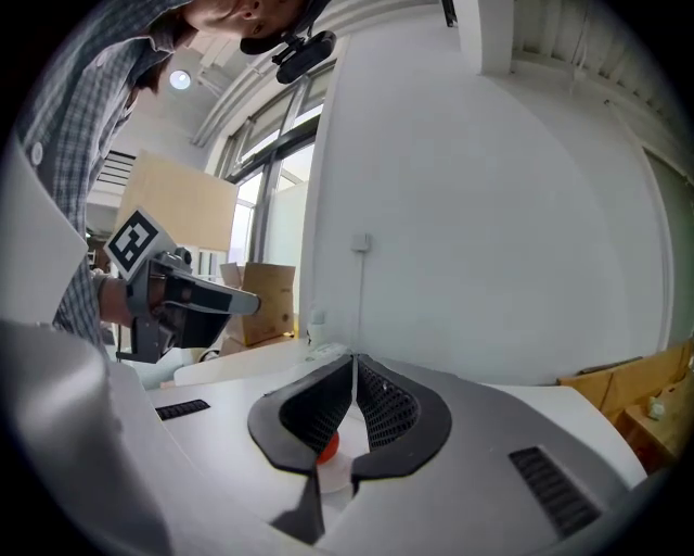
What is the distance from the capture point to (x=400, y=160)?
690 millimetres

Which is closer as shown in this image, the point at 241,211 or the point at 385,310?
the point at 385,310

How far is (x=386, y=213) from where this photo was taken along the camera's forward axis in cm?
72.4

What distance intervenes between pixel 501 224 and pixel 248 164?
2893mm

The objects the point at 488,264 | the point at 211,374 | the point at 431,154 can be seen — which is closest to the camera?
the point at 211,374

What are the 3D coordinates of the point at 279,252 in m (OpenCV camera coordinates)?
(-0.712, -0.230, 1.512)

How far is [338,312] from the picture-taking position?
825 mm

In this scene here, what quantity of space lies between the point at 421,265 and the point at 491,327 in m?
0.378

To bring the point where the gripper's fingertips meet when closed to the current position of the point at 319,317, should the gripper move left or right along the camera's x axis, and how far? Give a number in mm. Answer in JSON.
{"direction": "left", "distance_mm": 129}

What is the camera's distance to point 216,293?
5.30 inches

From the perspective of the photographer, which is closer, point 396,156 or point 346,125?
point 396,156

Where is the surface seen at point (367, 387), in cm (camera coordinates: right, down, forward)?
(0.9, 6.7, 8.7)

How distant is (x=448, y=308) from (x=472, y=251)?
0.246m

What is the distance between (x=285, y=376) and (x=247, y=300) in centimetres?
43.3

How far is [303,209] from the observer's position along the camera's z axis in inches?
53.98

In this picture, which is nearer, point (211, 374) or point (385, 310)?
point (211, 374)

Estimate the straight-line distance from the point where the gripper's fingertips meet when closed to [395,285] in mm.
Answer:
622

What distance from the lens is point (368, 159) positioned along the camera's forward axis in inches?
30.32

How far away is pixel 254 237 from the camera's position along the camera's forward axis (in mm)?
1641

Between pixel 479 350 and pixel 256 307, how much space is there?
74.9 cm

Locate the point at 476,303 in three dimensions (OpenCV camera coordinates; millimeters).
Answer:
(480, 106, 539)

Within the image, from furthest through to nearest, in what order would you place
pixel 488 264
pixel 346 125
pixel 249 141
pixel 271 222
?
pixel 249 141 > pixel 271 222 > pixel 346 125 > pixel 488 264

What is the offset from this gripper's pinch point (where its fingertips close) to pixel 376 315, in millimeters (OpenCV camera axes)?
(120, 127, 623)

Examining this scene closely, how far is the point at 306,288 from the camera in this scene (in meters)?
0.901

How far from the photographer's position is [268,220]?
1.647m

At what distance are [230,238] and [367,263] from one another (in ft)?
4.684

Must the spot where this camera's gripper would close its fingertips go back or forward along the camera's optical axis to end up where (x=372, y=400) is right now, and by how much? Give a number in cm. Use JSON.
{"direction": "back", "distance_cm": 2.5}
